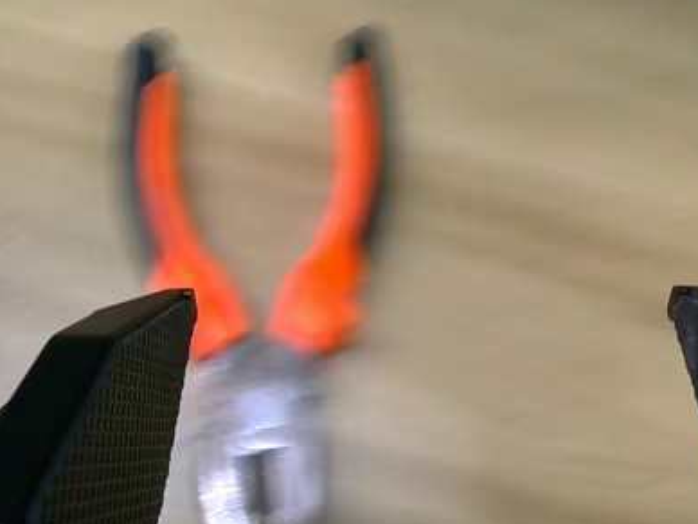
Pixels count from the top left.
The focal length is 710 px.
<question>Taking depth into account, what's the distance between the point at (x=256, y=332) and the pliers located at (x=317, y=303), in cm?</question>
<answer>roughly 1.9 cm</answer>
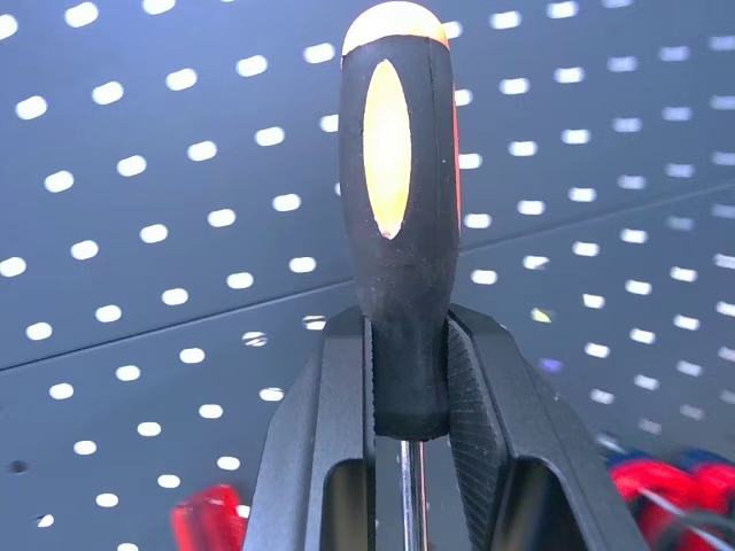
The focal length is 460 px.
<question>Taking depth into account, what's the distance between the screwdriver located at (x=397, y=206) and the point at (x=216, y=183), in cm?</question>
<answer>roughly 9.1 cm</answer>
